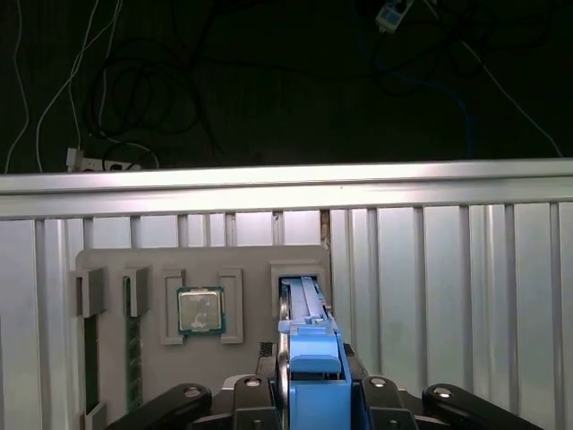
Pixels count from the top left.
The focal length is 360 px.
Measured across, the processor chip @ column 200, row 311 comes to 3.5 centimetres.
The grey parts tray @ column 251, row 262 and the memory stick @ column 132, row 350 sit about 11.3 centimetres from each other.
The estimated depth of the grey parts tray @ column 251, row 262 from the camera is 29.0 centimetres.
